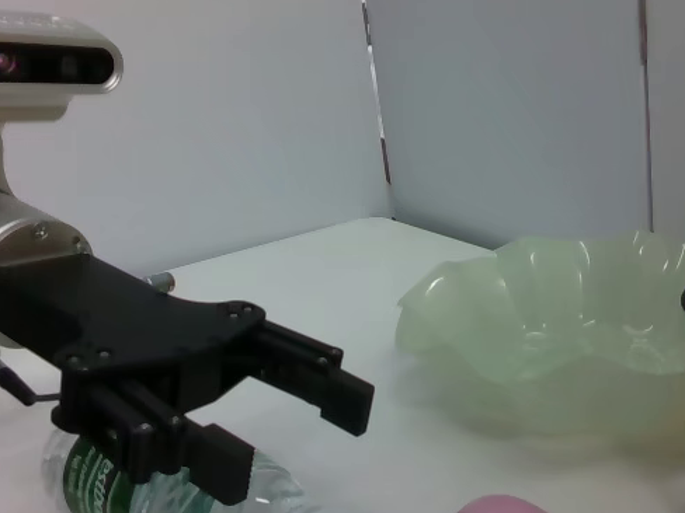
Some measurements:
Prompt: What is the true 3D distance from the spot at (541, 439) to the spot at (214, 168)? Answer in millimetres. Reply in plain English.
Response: Roughly 525 mm in a straight line.

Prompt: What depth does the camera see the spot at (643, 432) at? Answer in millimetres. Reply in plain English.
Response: Roughly 423 mm from the viewpoint.

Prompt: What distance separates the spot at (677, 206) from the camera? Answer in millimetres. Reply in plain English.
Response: The depth is 565 mm.

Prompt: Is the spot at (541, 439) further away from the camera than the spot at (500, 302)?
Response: no

